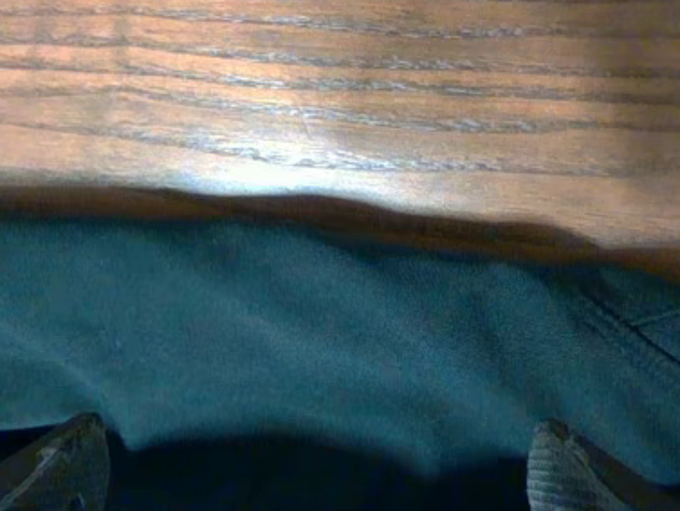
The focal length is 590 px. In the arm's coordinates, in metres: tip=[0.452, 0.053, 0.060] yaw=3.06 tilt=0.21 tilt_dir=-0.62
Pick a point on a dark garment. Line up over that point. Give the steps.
Dark garment: pixel (321, 380)
Spot straight below the gripper: (362, 312)
Offset right in the image ≈ -0.011 m
Offset up in the image ≈ -0.023 m
Image right, in the arm's axes = (cos(yaw), sin(yaw)) = (cos(3.06), sin(3.06)) = (-0.997, 0.082)
Image up, in the arm's axes = (-sin(yaw), cos(yaw)) = (-0.082, -0.997)
Move = offset right * image right + offset up * image up = -0.011 * (-0.997, 0.082) + (-0.023) * (-0.082, -0.997) = (0.013, 0.022) m
New position = tip + move = (0.452, 0.053) + (0.013, 0.022) = (0.465, 0.075) m
Length of the move = sqrt(0.013^2 + 0.022^2) = 0.026 m
Lined up to begin with (within 0.02 m)? 0.026 >= 0.02, so no
